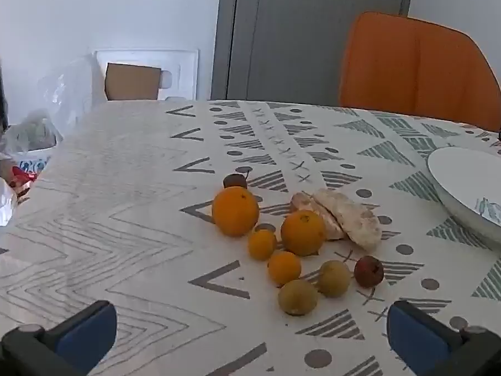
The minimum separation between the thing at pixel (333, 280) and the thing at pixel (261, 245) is 44 mm.
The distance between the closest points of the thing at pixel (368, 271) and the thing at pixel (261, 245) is 67 mm.
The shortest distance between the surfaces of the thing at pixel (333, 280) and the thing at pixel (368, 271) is 13 mm.
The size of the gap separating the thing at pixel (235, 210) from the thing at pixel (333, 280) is 73 mm.
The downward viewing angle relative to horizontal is 32°.
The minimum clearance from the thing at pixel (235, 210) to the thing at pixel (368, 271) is 92 mm.
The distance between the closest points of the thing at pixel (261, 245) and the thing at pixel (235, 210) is 15 mm.
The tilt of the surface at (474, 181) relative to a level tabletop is 24°.
